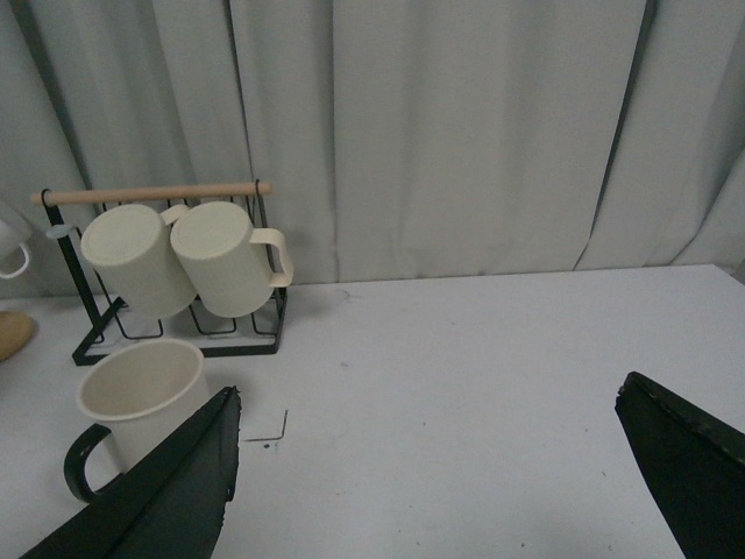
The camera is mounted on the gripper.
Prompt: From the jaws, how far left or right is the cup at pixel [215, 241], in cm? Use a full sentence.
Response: The side offset from the fingertips to the cup at pixel [215, 241] works out to 15.2 cm left.

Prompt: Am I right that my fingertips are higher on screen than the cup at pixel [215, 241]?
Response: No.

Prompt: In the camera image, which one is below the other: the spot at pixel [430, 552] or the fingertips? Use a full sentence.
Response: In the camera image, the spot at pixel [430, 552] is below the fingertips.

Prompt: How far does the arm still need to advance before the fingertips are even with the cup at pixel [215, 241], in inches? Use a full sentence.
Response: Projected onto the approach axis, the distance from the fingertips to the cup at pixel [215, 241] comes to 12.2 in.

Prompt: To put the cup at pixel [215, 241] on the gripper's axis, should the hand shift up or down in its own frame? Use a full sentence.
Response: In the gripper's own frame, the vertical direction toward the cup at pixel [215, 241] is down.

